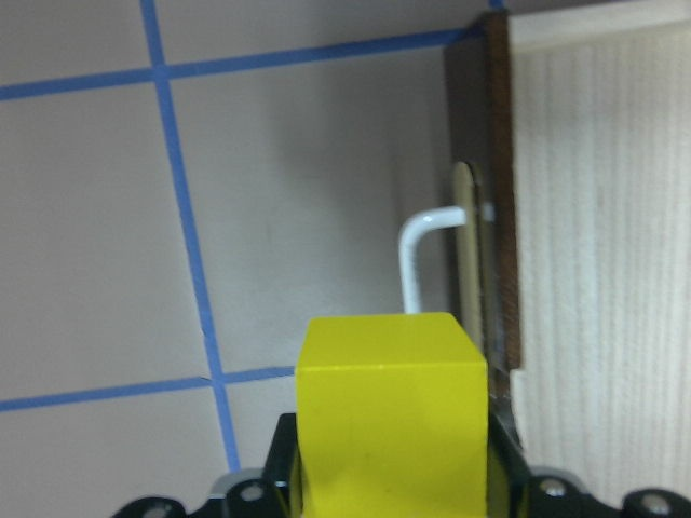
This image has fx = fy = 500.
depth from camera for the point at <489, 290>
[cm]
Roughly 21.7 centimetres from the viewpoint.

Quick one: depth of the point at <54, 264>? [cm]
Somewhere near 38.1 centimetres.

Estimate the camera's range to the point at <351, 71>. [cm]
Close to 35.9 centimetres.

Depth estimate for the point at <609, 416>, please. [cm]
It's 29.1 centimetres away.

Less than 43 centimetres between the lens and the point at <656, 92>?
yes

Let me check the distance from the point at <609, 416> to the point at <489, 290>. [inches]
Roughly 5.6 inches.

